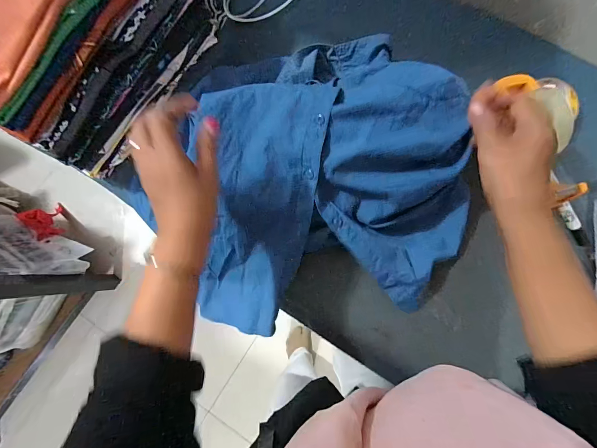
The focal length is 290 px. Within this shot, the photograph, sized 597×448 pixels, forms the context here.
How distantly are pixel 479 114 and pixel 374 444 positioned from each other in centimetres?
30.3

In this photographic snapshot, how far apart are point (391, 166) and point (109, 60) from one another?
397 millimetres

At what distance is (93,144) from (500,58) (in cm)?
71.6

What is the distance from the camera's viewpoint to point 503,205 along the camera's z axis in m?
0.253

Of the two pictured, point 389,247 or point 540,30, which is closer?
point 389,247

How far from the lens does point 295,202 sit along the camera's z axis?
38.3cm

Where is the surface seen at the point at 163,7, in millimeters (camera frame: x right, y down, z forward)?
(-189, -302, 402)

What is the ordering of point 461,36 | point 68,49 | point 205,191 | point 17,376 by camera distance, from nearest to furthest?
point 205,191 → point 68,49 → point 461,36 → point 17,376

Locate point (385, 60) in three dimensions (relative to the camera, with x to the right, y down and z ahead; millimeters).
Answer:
(135, -252, 444)

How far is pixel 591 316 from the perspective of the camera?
0.232m

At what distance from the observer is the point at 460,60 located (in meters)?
0.572

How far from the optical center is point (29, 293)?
0.929m

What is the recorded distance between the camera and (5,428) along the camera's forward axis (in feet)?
3.663

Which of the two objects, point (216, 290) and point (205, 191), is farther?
point (216, 290)

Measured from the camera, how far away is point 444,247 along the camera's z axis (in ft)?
1.378

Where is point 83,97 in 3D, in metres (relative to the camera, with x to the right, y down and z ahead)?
(-0.285, -0.167, 0.382)

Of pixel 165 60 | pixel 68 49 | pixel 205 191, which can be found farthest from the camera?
pixel 165 60

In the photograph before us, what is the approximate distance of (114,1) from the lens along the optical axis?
1.156 feet

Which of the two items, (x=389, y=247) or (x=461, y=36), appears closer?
(x=389, y=247)

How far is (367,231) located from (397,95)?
0.570 feet

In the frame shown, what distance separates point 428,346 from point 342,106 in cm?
34.6

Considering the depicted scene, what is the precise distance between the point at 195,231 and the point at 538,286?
312 millimetres

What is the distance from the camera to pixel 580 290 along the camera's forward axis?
0.234 m
